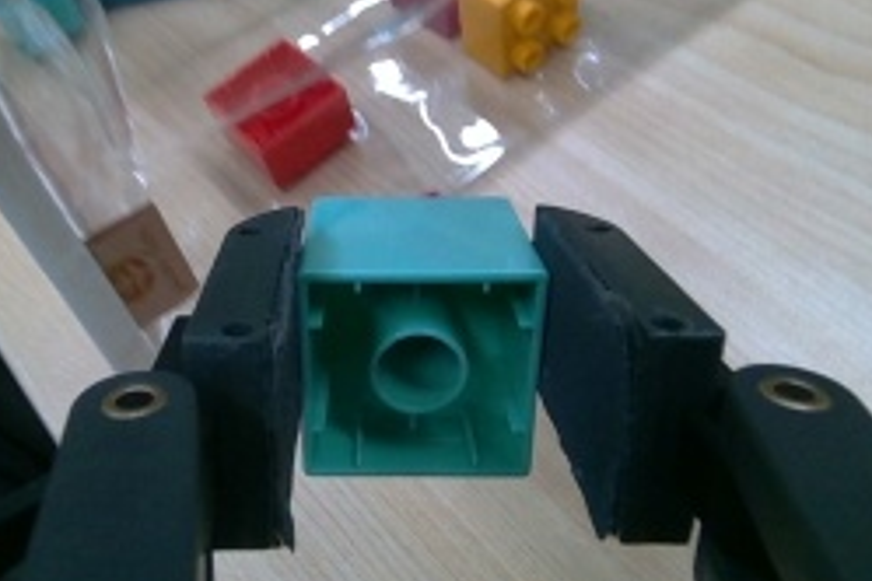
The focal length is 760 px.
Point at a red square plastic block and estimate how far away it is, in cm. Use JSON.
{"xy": [288, 134], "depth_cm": 21.8}
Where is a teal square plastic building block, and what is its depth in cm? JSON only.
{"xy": [421, 278], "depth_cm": 8.8}
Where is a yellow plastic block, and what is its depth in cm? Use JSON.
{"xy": [520, 1], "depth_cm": 21.4}
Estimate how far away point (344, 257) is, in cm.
9.2
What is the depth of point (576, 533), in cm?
16.6
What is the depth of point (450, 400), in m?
0.090
